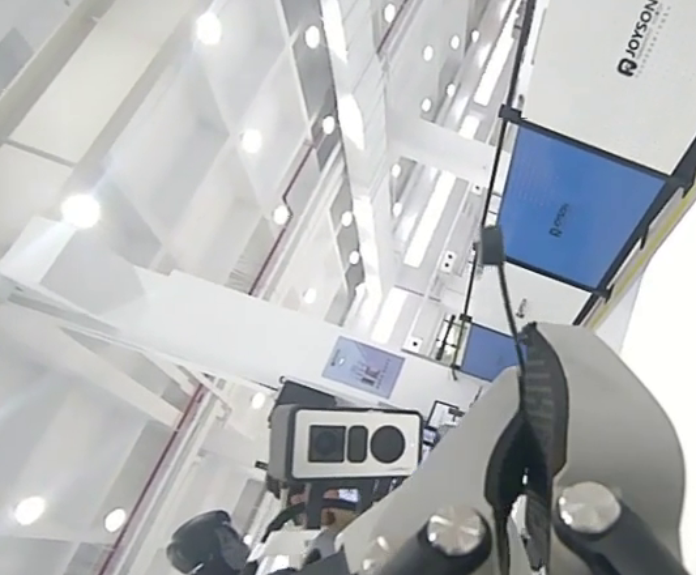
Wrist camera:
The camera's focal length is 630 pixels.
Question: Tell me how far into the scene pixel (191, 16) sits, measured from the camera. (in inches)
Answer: 186.0 in

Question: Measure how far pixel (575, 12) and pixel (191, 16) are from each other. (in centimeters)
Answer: 297.2 cm

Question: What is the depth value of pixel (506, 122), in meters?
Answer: 3.232 m

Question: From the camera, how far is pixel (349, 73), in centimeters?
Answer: 620.2 cm

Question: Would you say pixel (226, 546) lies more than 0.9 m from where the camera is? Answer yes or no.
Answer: yes

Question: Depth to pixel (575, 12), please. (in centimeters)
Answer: 249.8 cm

